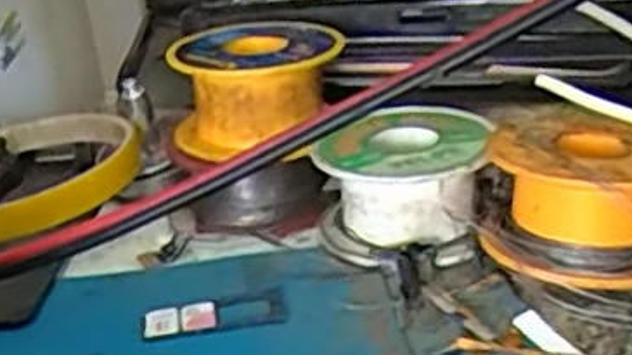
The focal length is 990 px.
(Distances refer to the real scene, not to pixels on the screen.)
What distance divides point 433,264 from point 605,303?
0.046m

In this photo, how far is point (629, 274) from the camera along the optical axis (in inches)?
10.06

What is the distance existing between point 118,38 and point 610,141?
9.72 inches

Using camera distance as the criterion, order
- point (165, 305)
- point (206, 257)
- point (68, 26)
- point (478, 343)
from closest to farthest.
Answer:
1. point (478, 343)
2. point (165, 305)
3. point (206, 257)
4. point (68, 26)

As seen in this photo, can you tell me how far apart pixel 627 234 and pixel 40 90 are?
23.1 cm

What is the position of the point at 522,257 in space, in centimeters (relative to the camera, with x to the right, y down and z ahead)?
(5.3, 2.1, 26.3)

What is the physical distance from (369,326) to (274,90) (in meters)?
0.080

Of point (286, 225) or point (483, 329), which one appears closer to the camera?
point (483, 329)

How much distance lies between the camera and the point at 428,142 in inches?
11.48

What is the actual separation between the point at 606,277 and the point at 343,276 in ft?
0.228

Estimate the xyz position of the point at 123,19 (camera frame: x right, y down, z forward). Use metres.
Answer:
(-0.089, -0.073, 0.454)

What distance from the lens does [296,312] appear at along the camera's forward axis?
0.264m

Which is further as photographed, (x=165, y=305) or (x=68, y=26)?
(x=68, y=26)

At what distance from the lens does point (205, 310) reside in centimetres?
26.6

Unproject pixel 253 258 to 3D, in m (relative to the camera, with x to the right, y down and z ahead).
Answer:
(-0.019, 0.024, 0.294)

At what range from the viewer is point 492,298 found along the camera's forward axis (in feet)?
0.855

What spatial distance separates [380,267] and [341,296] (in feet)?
0.047

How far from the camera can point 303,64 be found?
291 millimetres

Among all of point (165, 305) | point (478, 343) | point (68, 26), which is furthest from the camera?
point (68, 26)

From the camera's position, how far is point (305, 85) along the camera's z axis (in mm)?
303

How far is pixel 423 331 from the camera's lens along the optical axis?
0.251 metres

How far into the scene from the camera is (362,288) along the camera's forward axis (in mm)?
275

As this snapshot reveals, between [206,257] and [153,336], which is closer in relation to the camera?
[153,336]
